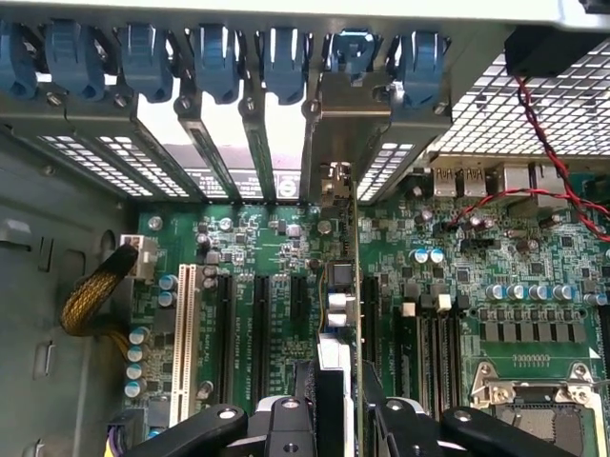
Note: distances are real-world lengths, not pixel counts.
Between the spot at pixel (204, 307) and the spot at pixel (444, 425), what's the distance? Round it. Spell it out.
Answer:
fifteen centimetres
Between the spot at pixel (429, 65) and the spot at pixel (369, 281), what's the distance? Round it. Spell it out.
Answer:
thirteen centimetres
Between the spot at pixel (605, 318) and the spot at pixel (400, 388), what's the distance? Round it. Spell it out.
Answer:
thirteen centimetres
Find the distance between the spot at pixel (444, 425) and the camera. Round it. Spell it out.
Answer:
ten centimetres
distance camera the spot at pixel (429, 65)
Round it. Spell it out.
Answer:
eleven centimetres
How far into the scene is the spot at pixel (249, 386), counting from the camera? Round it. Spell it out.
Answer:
twenty-one centimetres
